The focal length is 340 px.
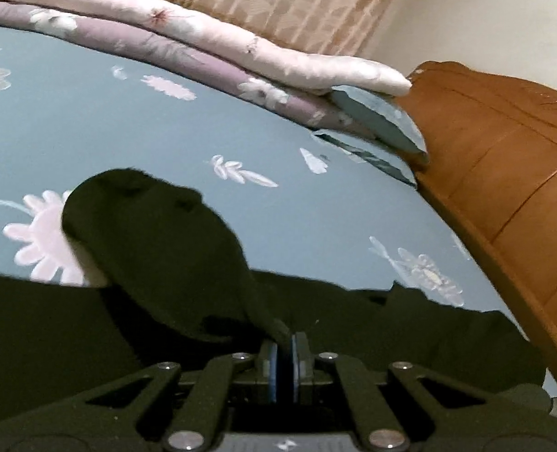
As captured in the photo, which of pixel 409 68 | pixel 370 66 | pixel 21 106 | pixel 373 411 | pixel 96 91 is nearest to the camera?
pixel 373 411

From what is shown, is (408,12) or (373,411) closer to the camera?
(373,411)

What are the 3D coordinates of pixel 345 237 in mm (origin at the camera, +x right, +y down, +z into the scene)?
(104, 17, 521)

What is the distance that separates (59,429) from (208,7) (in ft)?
7.656

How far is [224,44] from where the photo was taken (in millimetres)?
906

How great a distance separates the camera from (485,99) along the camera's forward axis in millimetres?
1063

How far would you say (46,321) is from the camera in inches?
7.08

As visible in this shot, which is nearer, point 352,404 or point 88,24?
point 352,404

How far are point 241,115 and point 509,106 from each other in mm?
931

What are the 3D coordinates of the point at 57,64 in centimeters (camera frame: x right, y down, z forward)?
(-48.3, -36.8, 56.9)

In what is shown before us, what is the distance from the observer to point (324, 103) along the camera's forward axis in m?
1.077

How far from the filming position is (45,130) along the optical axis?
35.4 cm

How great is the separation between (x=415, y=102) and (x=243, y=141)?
3.603 feet

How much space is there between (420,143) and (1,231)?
122.0 cm

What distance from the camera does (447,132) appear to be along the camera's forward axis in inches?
45.69

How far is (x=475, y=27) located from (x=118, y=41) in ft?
5.180

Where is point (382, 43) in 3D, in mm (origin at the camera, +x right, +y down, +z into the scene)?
(700, -1276, 2024)

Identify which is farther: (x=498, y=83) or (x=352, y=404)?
(x=498, y=83)

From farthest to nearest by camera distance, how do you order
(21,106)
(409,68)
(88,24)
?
(409,68), (88,24), (21,106)

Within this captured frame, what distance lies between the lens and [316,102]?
106.3cm

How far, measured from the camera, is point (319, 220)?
52.5 cm

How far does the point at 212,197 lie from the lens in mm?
421

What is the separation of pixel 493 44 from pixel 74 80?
1.590m
